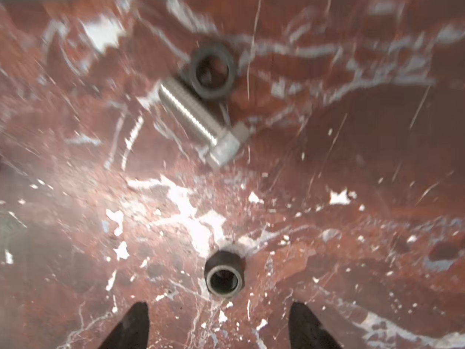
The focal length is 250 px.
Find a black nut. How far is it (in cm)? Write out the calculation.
Location: (226, 264)
Endpoints: (204, 273), (244, 274)
Size in pixels = √((244 − 204)² + (274 − 273)²) = 40 px
Actual size ≈ 2.4 cm
Depth = focal length × actual size ÷ size in pixels = 250 × 2.4 ÷ 40 = 15.0 cm
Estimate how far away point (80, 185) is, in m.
0.16
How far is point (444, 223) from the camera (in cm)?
14.9
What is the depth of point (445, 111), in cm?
13.3
